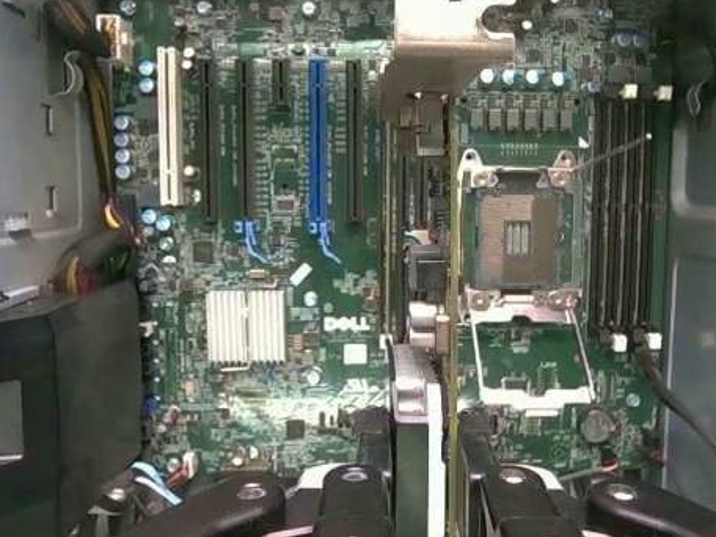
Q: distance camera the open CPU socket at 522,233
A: 35.7 centimeters
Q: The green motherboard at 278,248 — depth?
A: 35.9 centimeters
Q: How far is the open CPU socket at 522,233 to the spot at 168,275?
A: 20.6 centimeters
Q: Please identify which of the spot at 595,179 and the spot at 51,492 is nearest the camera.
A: The spot at 51,492
